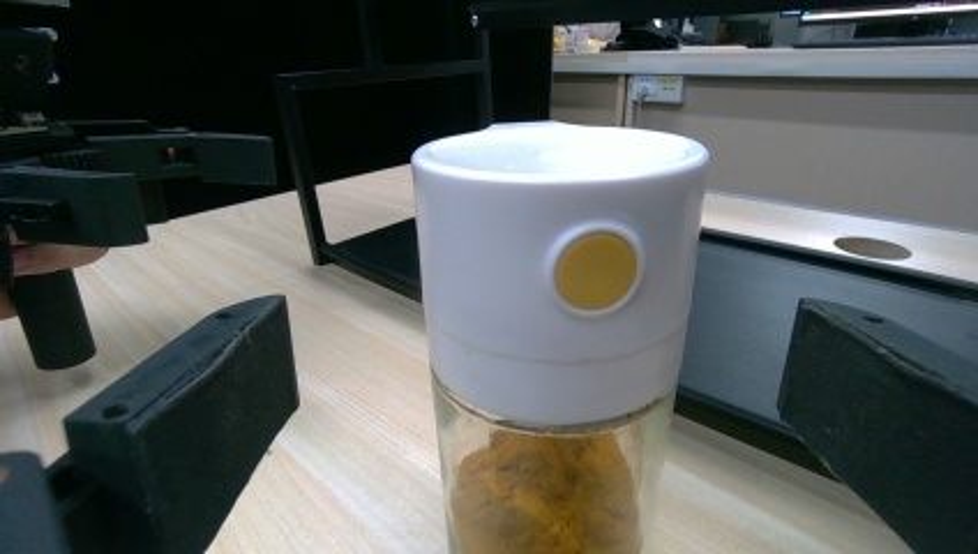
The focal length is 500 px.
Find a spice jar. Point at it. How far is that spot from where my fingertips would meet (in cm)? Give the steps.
Where the fingertips would meet: at (527, 306), depth ≈ 11.2 cm
Spice jar: at (559, 347), depth ≈ 9.4 cm
Ahead = object depth − fingertip depth = 9.4 − 11.2 = -1.8 cm
Right of the fingertips ≈ 0.5 cm
Down from the fingertips ≈ 0.7 cm
Distance = √(ahead² + right² + down²) = √((-1.8)² + 0.5² + 0.7²) = 2.0 cm
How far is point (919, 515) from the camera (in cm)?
6.9
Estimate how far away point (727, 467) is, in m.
0.199
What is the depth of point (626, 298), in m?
0.091
